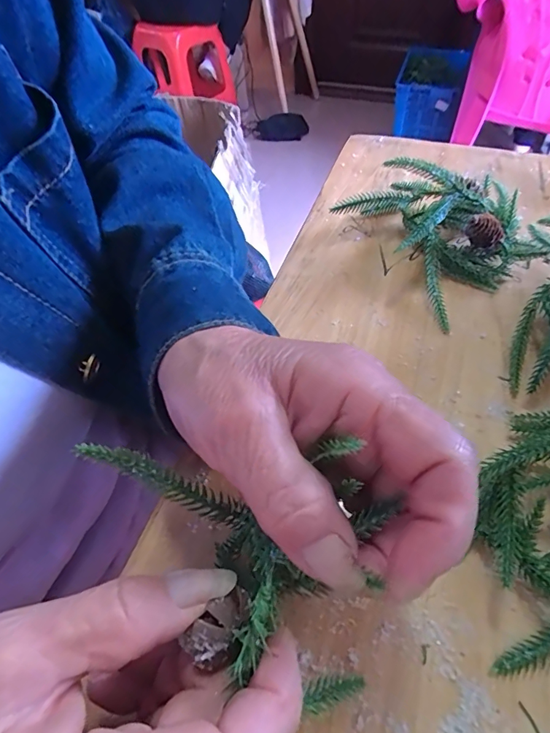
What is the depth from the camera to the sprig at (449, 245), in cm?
32.6
